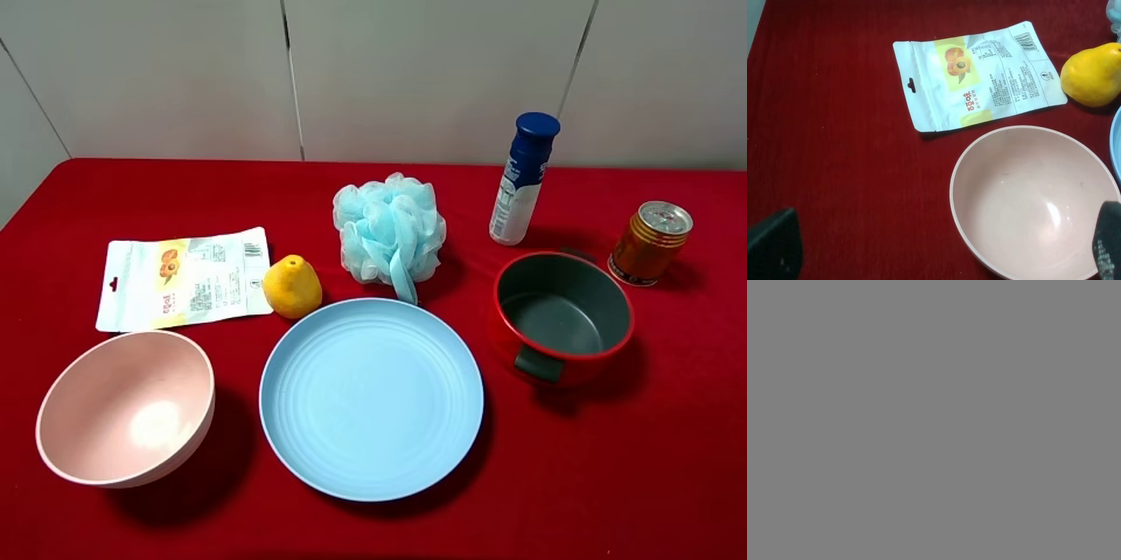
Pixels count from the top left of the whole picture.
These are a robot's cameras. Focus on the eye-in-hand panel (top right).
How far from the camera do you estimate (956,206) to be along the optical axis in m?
0.313

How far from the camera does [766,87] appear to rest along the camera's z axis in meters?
0.459

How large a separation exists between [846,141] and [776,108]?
103 millimetres

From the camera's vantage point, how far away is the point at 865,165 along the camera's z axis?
40.2 centimetres

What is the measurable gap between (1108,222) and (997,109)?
34.2 cm

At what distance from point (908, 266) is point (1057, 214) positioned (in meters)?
0.158

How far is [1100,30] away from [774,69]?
46.0 cm

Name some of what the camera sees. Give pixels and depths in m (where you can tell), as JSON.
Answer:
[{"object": "big round light blue plate", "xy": [1116, 143]}, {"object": "white snack pouch", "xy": [981, 72], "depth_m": 0.447}, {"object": "pale pink bowl", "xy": [1027, 199], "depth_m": 0.374}]

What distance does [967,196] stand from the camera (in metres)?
0.344

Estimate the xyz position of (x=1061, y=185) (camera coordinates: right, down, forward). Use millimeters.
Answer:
(127, 44, 364)

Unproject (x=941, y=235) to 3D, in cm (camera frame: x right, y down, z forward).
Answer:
(0.4, 9.6, 36.1)

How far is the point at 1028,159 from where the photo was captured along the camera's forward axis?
1.211 ft

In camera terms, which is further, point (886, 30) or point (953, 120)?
point (886, 30)

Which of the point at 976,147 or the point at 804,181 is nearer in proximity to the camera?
the point at 976,147

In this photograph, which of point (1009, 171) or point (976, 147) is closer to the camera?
point (976, 147)

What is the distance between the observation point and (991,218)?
1.187 ft

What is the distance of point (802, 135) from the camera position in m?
0.421

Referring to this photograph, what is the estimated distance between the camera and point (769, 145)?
1.357 ft
